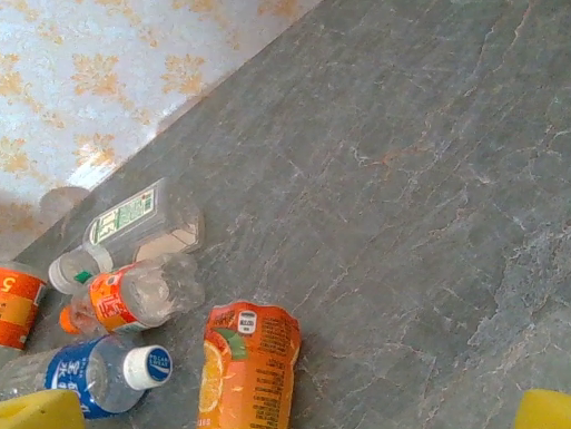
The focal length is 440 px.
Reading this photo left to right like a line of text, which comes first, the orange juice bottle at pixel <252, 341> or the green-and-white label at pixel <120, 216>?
the green-and-white label
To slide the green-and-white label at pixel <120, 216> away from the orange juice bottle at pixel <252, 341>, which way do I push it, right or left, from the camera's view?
left
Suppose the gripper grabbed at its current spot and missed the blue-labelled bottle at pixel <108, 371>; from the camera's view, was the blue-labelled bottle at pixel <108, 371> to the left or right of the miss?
left
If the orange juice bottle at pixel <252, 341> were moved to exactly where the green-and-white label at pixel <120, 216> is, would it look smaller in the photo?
yes
